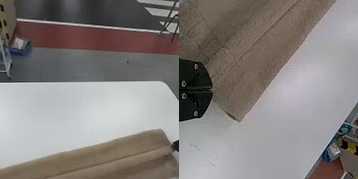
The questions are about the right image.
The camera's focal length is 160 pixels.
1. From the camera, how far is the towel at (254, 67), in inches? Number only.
10.1
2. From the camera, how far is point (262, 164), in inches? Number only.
13.3
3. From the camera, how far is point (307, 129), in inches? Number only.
16.3
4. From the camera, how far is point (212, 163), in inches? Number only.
10.5
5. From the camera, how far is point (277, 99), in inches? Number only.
13.1
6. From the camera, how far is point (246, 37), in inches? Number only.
9.1
